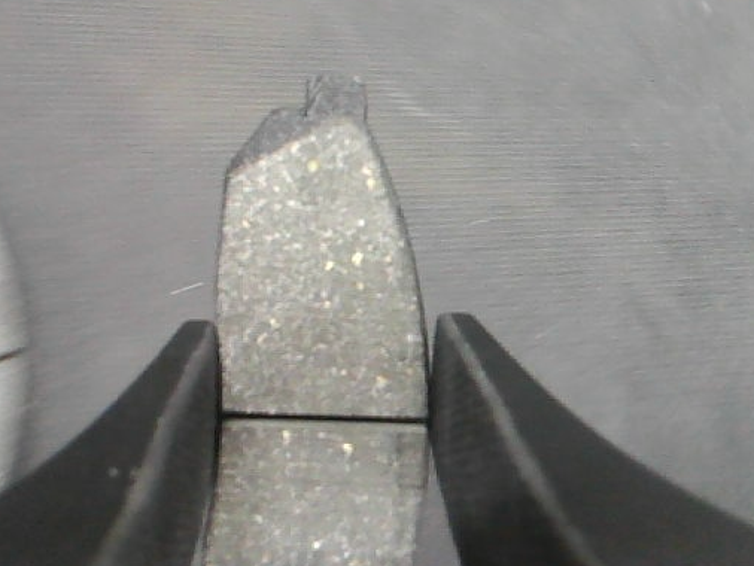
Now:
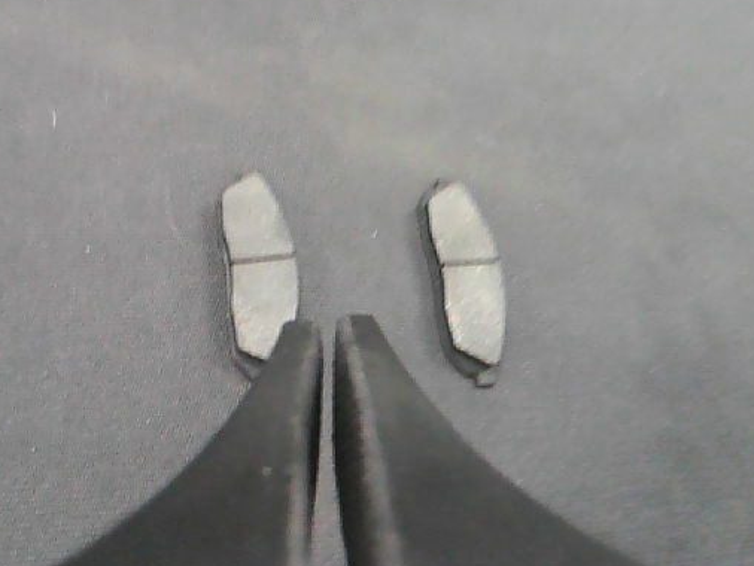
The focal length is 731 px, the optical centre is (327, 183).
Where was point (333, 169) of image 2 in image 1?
[129, 162]
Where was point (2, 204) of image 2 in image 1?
out of view
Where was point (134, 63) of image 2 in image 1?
out of view
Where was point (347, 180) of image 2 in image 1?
[154, 184]
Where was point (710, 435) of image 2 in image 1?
out of view
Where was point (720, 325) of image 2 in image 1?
[749, 419]
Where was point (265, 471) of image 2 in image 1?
on the gripper
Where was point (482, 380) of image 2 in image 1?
hidden
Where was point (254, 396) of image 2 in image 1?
on the gripper
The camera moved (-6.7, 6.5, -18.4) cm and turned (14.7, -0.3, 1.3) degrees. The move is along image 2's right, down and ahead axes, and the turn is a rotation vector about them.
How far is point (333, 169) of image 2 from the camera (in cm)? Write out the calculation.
In image 1: (129, 162)
Lens distortion: small
Corrected for the turn = (129, 162) rotated by (-14.7, 0.3, -1.3) degrees = (130, 357)
Shift in x = 130 - 333 = -203 px
Pixels from centre = 130 - 327 = -197 px
Depth = (focal length · move right - pixels from centre · move ahead) / shift = (731 · (-6.7) - (-197) · (-18.4)) / (-203) = (-4897.7 - 3624.8) / (-203) = -8522.5 / (-203) = 42.0 cm
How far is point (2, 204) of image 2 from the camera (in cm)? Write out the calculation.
In image 1: out of view, so can't triangulate
Estimated depth ≈ 37.4 cm
